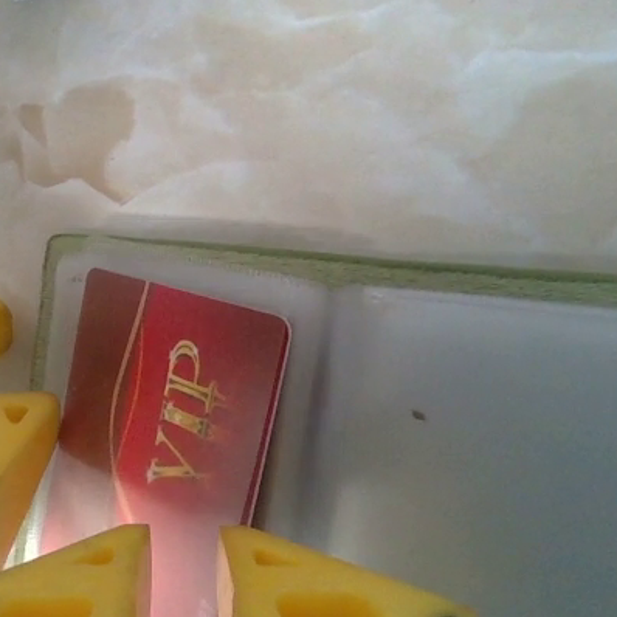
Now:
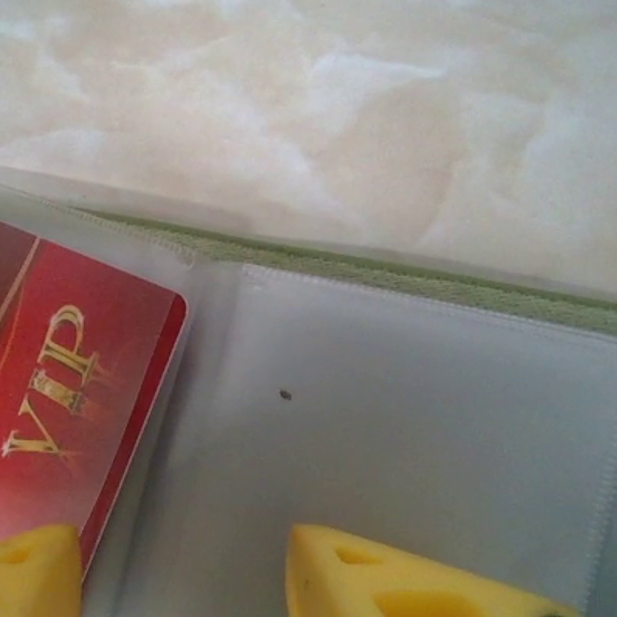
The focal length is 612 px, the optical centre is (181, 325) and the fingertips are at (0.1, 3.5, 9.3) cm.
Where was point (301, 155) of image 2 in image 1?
[457, 165]
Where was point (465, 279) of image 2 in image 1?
out of view
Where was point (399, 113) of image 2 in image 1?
[568, 107]
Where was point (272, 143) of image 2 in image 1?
[424, 155]
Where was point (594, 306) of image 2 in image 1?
out of view
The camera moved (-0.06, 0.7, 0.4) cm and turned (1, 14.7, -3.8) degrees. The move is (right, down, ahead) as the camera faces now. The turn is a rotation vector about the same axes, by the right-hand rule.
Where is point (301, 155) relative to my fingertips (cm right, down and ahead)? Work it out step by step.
Same point in image 1: (457, 165)
Lens distortion: small
Without the rotation = (457, 165) rotated by (-1, -14.7, 3.8) degrees = (292, 200)
Shift in y = 200 − 155 = 45 px
Pixels from centre = 200 − 325 = -125 px
Depth = (focal length × move down − pixels from centre × move ahead) / shift = (612 × 0.7 − (-125) × 0.4) / 45 = (428.4 − (-50)) / 45 = 478.4 / 45 = 10.6 cm
Right of the camera = (x − centre x) × depth / focal length = (301 − 181) × 10.6 / 612 = 2.1 cm
Down from the camera = (y − centre y) × depth / focal length = (155 − 325) × 10.6 / 612 = -2.9 cm
Offset = (right, down, depth) − fingertips = (2.1, -2.9, 10.6) − (0.1, 3.5, 9.3) = (2.0, -6.4, 1.3) cm
Between the fingers? no
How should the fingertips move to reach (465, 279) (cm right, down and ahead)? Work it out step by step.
Same point in image 1: out of view, so can't triangulate
Depth ≈ 9.8 cm
Right of the camera = (x − centre x) × depth / focal length = (465 − 181) × 9.8 / 612 = 4.5 cm
Down from the camera = (y − centre y) × depth / focal length = (279 − 325) × 9.8 / 612 = -0.7 cm
Offset = (right, down, depth) − fingertips = (4.5, -0.7, 9.8) − (0.1, 3.5, 9.3) = (4.4, -4.2, 0.5) cm
Between the fingers? no
